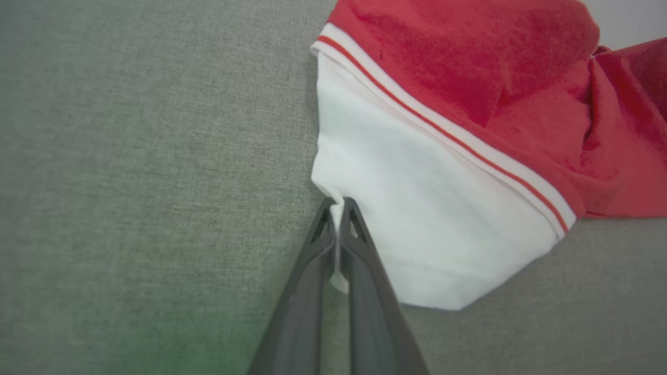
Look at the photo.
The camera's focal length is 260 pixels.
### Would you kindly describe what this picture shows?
A gripper with dark jaws is pinching the white part of a red and white piece of fabric that lies on a grey-green surface.

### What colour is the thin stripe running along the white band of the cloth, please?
Red

### How far does the surface at (590, 313) lie from the point of view of this shot? (Unit: centimeters)
The surface at (590, 313) sits about 12.0 cm away.

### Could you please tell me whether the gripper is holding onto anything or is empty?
The gripper's jaws are pinching the edge of the fabric.

### Which one is closer to the lens, the surface at (611, 144) or the point seen at (417, 209), in this image?
The point seen at (417, 209) is nearer the lens.

